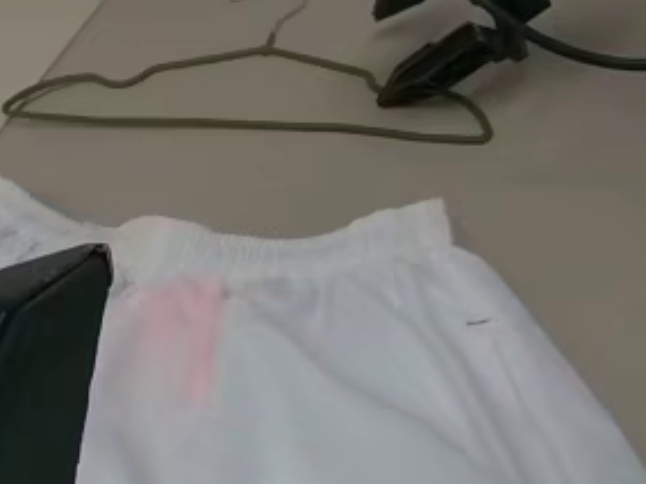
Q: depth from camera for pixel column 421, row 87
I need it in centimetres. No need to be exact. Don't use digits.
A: forty-nine centimetres
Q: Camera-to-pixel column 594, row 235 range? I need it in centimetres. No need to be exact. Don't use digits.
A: forty centimetres
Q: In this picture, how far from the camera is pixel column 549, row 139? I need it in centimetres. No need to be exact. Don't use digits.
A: forty-six centimetres
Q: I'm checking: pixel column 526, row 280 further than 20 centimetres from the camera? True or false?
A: true
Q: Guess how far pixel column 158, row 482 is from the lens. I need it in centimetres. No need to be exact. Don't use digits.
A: thirty-one centimetres
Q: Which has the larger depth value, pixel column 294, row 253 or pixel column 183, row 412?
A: pixel column 294, row 253
